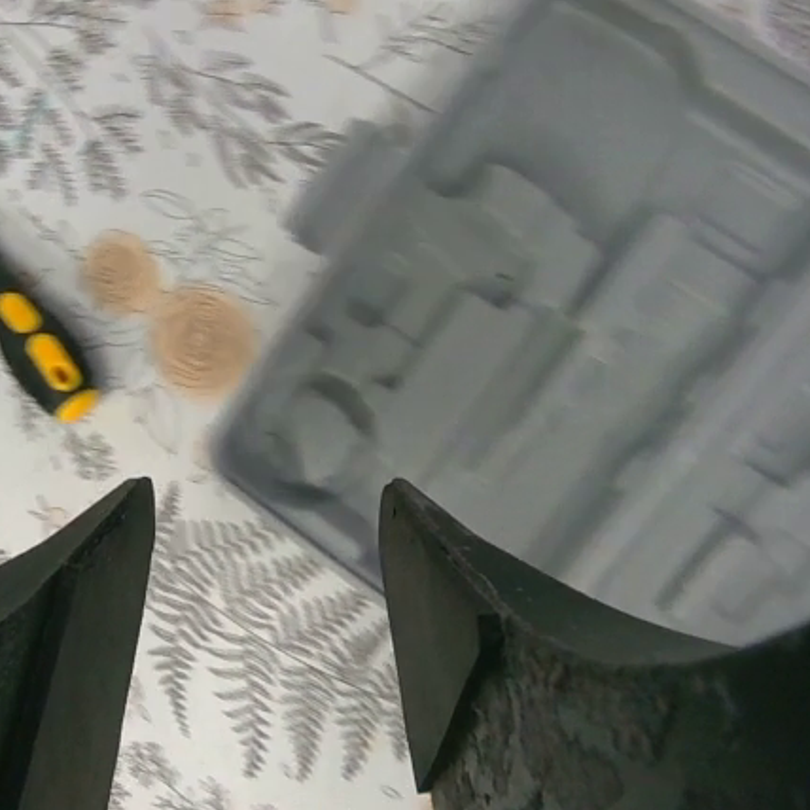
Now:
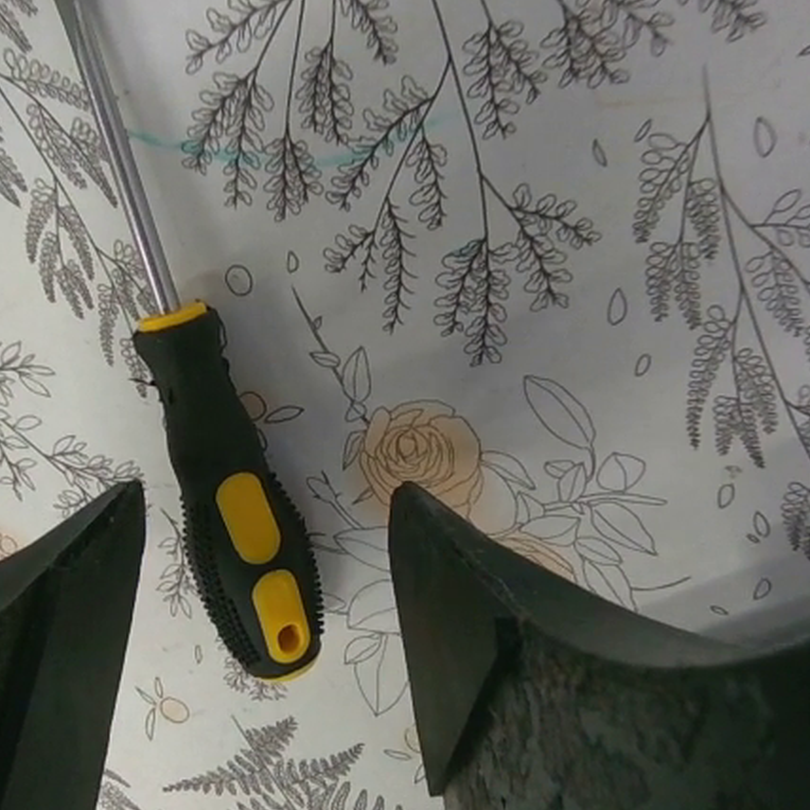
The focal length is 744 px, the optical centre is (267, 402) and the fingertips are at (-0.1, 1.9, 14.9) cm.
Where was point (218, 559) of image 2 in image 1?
[6, 339]
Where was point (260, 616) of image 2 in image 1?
[35, 360]
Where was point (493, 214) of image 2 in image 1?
[88, 126]
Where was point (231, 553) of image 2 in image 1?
[11, 332]
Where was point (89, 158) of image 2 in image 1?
out of view
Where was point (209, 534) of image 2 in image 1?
out of view
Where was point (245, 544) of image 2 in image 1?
[16, 323]
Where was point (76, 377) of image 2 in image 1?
out of view
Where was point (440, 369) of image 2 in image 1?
[102, 212]
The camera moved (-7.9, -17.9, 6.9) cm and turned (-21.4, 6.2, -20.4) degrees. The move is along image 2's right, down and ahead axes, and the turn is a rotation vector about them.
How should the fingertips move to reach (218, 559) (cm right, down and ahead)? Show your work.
Match in image 1: (6, 339)
Lens distortion: small
Without the rotation = (6, 339) rotated by (21.4, -6.2, 20.4) degrees = (-30, -96)
Parallax in y = -96 − 559 = -655 px
Pixels from centre = -96 − 402 = -498 px
Depth = (focal length × move down − pixels from centre × move ahead) / parallax = (744 × (-17.9) − (-498) × 6.9) / (-655) = (-13317.6 − (-3436.2)) / (-655) = -9881.4 / (-655) = 15.1 cm
Right of the camera = (x − centre x) × depth / focal length = (218 − 267) × 15.1 / 744 = -1.0 cm
Down from the camera = (y − centre y) × depth / focal length = (559 − 402) × 15.1 / 744 = 3.2 cm
Offset = (right, down, depth) − fingertips = (-1.0, 3.2, 15.1) − (-0.1, 1.9, 14.9) = (-0.9, 1.3, 0.2) cm
Between the fingers? yes
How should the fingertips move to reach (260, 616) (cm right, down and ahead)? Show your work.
Match in image 1: (35, 360)
Lens distortion: small
Without the rotation = (35, 360) rotated by (21.4, -6.2, 20.4) degrees = (-2, -54)
Parallax in y = -54 − 616 = -670 px
Pixels from centre = -54 − 402 = -456 px
Depth = (focal length × move down − pixels from centre × move ahead) / parallax = (744 × (-17.9) − (-456) × 6.9) / (-670) = (-13317.6 − (-3146.4)) / (-670) = -10171.2 / (-670) = 15.2 cm
Right of the camera = (x − centre x) × depth / focal length = (260 − 267) × 15.2 / 744 = -0.1 cm
Down from the camera = (y − centre y) × depth / focal length = (616 − 402) × 15.2 / 744 = 4.4 cm
Offset = (right, down, depth) − fingertips = (-0.1, 4.4, 15.2) − (-0.1, 1.9, 14.9) = (0.0, 2.5, 0.3) cm
Between the fingers? no
